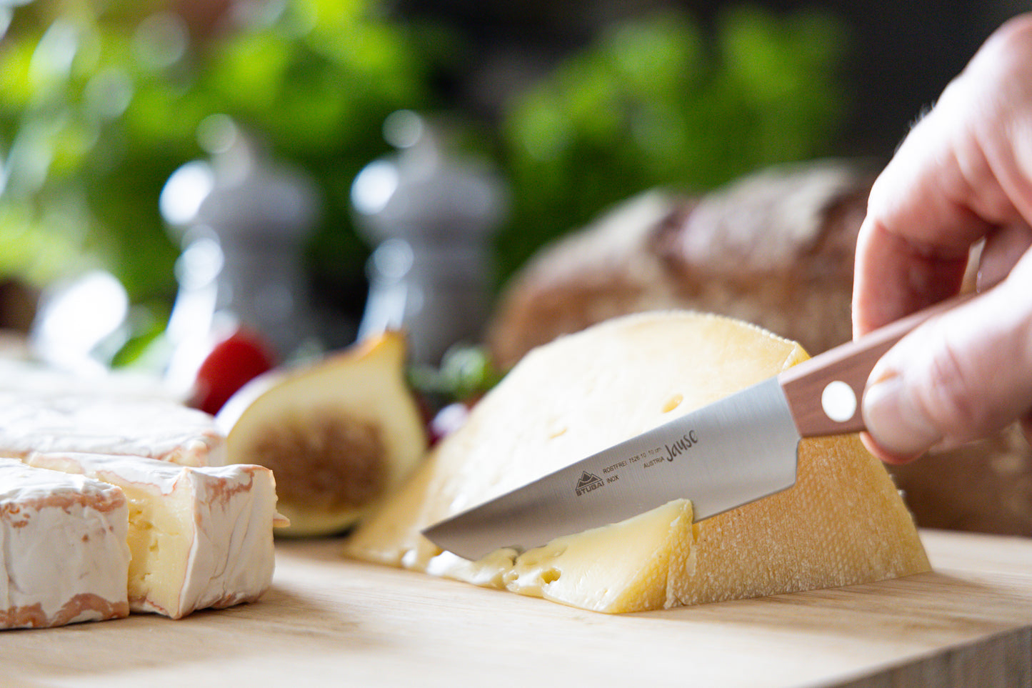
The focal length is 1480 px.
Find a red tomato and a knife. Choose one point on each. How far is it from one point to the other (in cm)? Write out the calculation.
Red tomato: at (230, 368), depth ≈ 55.2 cm
Knife: at (686, 454), depth ≈ 36.2 cm
Difference in the image plane ≈ 14.9 cm
Depth difference = 55.2 − 36.2 = 19.0 cm
Total distance = √(difference in the image plane² + depth difference²) = √(14.9² + 19.0²) = 24.1 cm
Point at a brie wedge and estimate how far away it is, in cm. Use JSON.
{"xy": [188, 528], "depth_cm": 35.1}
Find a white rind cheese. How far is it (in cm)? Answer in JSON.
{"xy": [658, 539], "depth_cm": 36.1}
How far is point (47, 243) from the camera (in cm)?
79.7
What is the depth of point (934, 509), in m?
0.493
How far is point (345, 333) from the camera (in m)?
0.828
